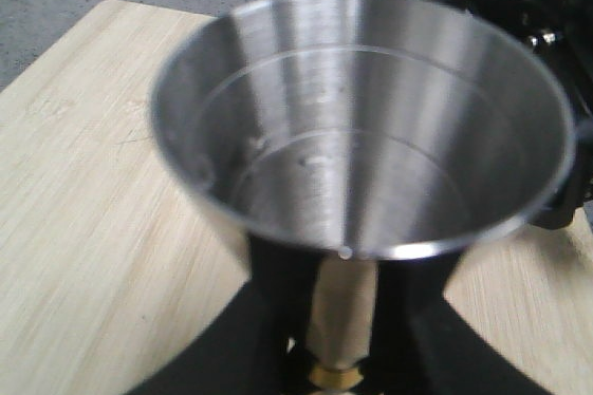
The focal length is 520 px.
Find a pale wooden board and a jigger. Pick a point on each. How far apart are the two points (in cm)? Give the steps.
Pale wooden board: at (113, 271), depth ~ 18.4 cm
Jigger: at (357, 134), depth ~ 11.6 cm
Offset in the image plane ~ 9.6 cm
Depth offset = 18.4 - 11.6 = 6.8 cm
Distance = sqrt(offset in the image plane**2 + depth offset**2) = sqrt(9.6**2 + 6.8**2) = 11.8 cm
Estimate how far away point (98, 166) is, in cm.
22.2
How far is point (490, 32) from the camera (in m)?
0.093
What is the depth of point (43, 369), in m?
0.156
